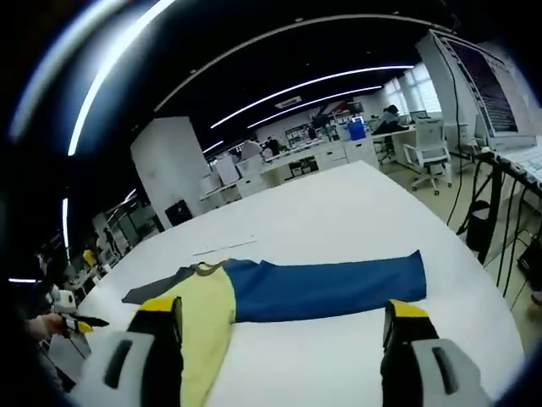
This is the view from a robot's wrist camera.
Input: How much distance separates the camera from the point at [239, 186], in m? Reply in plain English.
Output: The camera is separated from the point at [239, 186] by 2.442 m.
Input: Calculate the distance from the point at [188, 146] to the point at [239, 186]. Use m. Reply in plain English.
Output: The real-world distance between the point at [188, 146] and the point at [239, 186] is approximately 1.588 m.
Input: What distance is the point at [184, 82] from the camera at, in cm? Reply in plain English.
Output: The range from the camera to the point at [184, 82] is 189.2 cm.
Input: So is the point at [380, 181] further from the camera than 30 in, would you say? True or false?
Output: False
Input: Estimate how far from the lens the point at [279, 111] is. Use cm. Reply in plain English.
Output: Seen from the camera, the point at [279, 111] lies at a depth of 527.7 cm.
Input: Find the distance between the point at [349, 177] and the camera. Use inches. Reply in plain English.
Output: The z-distance from the camera to the point at [349, 177] is 28.9 in.
